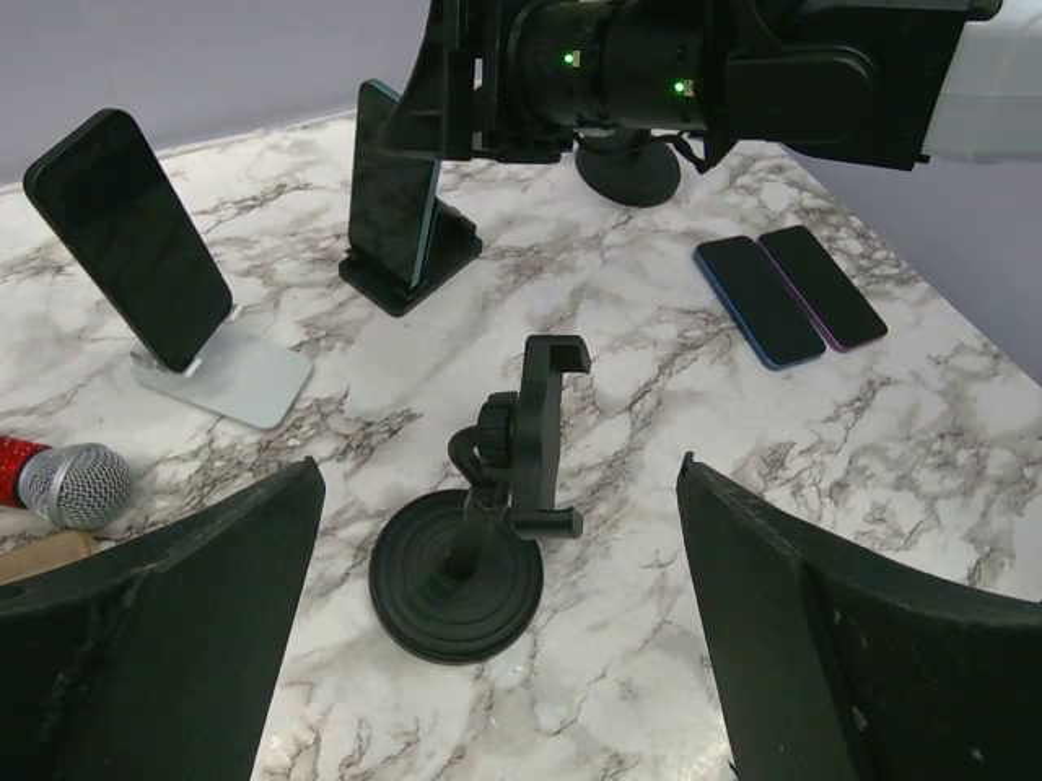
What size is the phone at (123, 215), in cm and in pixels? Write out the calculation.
Real size ≈ 14.5 cm
Endpoints: (65, 139), (213, 331)
Size in the image = √((213 − 65)² + (331 − 139)²) = 242 px
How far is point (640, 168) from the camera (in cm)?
65.7
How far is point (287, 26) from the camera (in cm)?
54.5
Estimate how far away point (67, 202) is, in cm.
30.9
